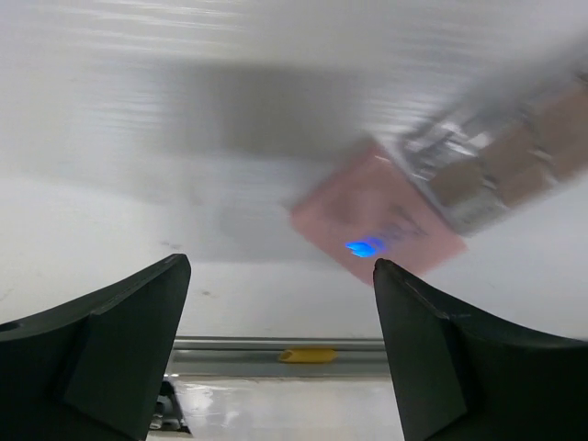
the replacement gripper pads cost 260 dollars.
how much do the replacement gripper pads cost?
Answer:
260 dollars
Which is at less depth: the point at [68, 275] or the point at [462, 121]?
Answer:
The closer one is the point at [462, 121].
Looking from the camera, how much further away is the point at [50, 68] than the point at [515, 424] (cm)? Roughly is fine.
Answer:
The point at [50, 68] is 6 cm farther back.
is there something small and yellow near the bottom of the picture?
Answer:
yes, there's a small yellow thing between the two dark shapes.
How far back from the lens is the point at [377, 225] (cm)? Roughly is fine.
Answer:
Depth: 16 cm.
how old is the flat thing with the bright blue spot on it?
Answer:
i can't tell its age from a photo.
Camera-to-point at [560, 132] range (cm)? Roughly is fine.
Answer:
14 cm or so.
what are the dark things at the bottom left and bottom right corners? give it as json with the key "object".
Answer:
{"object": "gripper fingers"}
